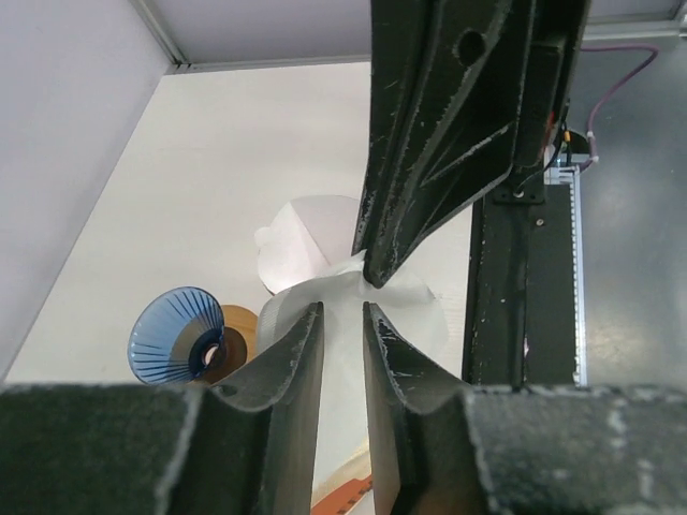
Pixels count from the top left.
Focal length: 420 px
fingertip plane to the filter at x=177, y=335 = 12.8 cm
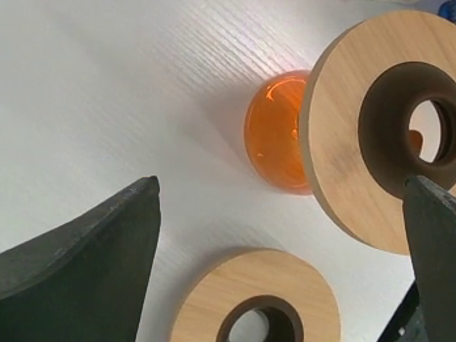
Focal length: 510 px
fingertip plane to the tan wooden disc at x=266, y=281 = 5.6 cm
